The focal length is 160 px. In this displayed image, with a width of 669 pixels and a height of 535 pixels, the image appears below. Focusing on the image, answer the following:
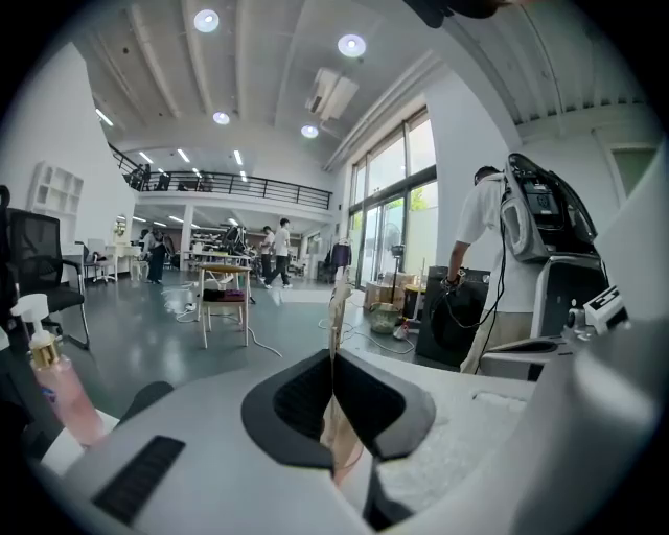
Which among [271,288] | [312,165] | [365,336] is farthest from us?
[312,165]

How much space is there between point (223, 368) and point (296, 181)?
5968mm

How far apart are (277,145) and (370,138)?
3454 millimetres

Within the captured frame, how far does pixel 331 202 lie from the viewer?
5.75 metres

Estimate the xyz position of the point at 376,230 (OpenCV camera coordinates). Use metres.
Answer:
(1.095, -0.958, 3.810)

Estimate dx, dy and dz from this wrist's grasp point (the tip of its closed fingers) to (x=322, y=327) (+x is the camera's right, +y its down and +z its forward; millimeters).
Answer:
(-131, 639, 1676)

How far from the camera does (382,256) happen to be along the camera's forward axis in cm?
359.2

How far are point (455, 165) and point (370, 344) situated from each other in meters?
2.65

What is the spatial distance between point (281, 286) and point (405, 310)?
293.6cm

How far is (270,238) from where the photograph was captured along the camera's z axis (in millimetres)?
4035

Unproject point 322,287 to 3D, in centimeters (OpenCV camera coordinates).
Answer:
(-29.2, 53.8, 437.4)

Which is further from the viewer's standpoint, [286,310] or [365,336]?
[286,310]

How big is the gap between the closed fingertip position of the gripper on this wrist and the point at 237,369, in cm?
118.3

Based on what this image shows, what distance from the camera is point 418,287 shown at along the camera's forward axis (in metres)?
2.01

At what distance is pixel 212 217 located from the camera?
17.472 feet

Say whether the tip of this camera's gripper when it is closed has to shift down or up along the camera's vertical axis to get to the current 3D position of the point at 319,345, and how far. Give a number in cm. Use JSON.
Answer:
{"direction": "down", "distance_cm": 66.1}

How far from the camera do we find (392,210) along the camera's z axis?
333.9 centimetres

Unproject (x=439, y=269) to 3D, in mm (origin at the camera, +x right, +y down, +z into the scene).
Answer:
(943, 4, 1246)

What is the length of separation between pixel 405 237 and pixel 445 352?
231.1 centimetres

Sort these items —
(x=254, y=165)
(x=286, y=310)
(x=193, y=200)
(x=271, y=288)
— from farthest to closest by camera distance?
(x=254, y=165)
(x=193, y=200)
(x=271, y=288)
(x=286, y=310)

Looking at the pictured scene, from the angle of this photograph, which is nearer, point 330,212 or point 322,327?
point 322,327

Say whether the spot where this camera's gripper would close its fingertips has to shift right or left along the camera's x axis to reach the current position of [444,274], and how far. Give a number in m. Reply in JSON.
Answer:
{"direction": "right", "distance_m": 0.953}

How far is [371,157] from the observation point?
161.51 inches

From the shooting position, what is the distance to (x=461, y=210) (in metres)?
1.70

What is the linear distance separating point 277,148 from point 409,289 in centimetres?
630.0

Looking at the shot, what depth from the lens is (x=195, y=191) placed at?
12.987 ft

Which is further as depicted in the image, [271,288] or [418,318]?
[271,288]
